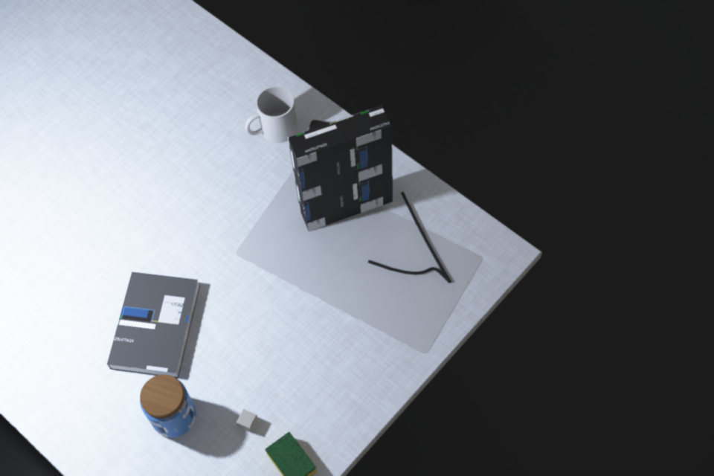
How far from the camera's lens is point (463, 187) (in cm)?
324.0

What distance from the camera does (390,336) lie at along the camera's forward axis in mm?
2125

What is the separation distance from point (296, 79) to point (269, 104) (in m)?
0.12

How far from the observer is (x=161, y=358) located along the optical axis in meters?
2.09

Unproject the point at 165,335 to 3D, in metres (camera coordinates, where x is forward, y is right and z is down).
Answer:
(2.111, -0.376, 0.192)

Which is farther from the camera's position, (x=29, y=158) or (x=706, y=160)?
(x=706, y=160)

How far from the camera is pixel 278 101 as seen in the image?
2341mm

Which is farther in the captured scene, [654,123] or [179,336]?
[654,123]

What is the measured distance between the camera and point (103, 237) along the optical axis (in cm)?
225.1

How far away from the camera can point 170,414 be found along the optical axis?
6.377 feet

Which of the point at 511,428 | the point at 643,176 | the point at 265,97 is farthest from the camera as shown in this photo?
the point at 643,176

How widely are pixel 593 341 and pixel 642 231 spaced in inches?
15.22

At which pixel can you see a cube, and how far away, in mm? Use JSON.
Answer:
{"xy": [247, 421], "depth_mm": 2024}

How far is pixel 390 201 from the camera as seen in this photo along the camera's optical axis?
2262 millimetres

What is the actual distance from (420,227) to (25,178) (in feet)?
2.82

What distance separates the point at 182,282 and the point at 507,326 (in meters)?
1.17

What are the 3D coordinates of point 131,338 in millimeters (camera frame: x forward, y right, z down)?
(2112, -443, 196)

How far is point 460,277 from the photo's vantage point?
217.8cm
